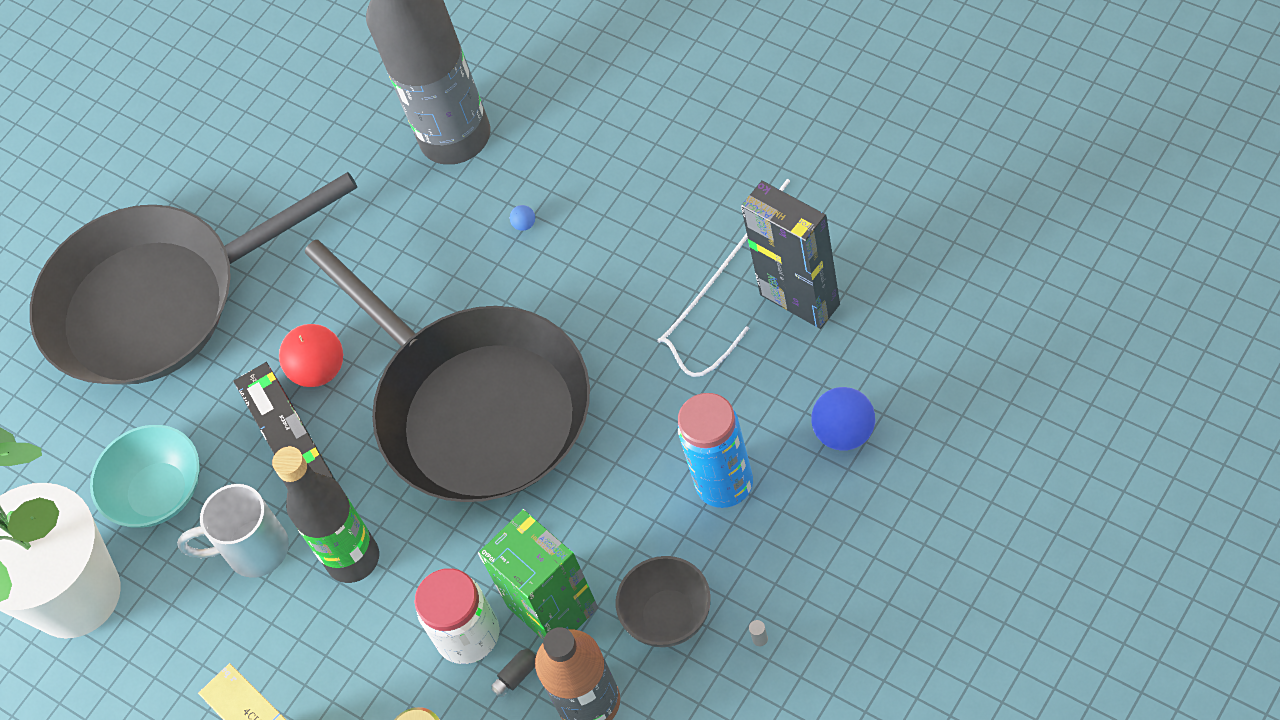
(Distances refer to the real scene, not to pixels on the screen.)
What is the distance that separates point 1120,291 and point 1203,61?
0.32m

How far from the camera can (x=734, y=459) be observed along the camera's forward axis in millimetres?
2160

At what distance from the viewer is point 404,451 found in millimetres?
2324

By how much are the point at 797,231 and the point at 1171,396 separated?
1.408 ft

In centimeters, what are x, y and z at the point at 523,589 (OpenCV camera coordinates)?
(-11.3, 22.3, 207.9)

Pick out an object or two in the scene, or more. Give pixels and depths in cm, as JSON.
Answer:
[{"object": "box", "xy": [538, 576], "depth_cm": 208.3}]

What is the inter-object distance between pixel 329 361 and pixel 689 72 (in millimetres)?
555

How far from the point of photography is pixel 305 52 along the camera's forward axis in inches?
103.96

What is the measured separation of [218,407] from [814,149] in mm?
737

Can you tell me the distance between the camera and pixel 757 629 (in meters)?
2.14

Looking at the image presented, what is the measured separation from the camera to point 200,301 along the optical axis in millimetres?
2476

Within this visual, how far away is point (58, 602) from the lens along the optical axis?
218.4 centimetres

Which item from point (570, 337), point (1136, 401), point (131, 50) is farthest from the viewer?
point (131, 50)

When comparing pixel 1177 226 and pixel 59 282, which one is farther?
pixel 59 282

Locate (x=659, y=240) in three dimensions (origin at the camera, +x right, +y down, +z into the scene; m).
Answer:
(0.022, -0.135, 2.421)

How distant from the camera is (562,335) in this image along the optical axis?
232.8 centimetres

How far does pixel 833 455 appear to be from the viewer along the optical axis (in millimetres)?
2253

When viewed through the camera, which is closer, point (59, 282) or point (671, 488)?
point (671, 488)
